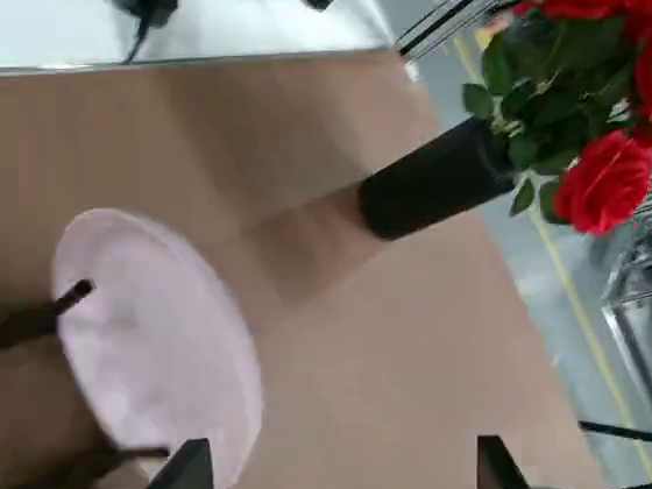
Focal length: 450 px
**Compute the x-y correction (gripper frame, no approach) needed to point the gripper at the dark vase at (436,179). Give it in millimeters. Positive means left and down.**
(-79, -129)

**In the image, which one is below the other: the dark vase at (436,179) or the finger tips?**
the finger tips

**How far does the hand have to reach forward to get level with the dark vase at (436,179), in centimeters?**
38.6

